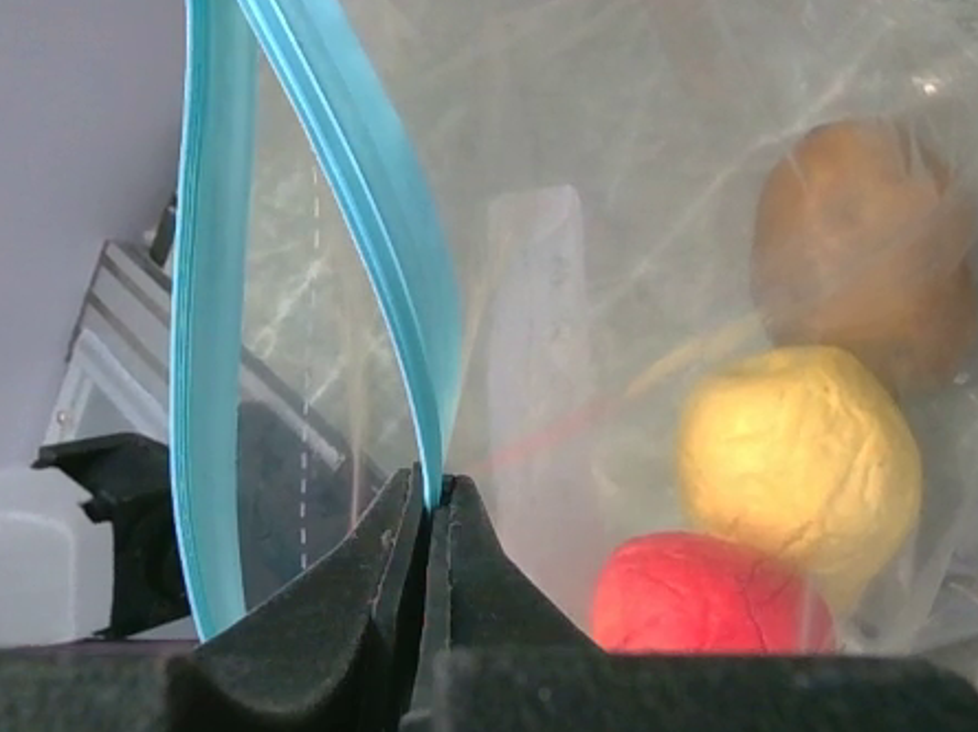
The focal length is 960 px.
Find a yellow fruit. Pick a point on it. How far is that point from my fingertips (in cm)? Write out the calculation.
Where the fingertips would meet: pixel (433, 491), depth ~ 14.9 cm
Yellow fruit: pixel (798, 451), depth ~ 26.4 cm
Ahead = object depth - fingertip depth = 26.4 - 14.9 = 11.5 cm
Right of the fingertips ~ 9.7 cm
Down from the fingertips ~ 0.4 cm
Total distance = sqrt(ahead**2 + right**2 + down**2) = sqrt(11.5**2 + 9.7**2 + 0.4**2) = 15.0 cm
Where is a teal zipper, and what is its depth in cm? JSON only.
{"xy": [359, 157], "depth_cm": 12.4}
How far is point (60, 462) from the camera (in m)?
0.393
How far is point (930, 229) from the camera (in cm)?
31.8
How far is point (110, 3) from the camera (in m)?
0.581
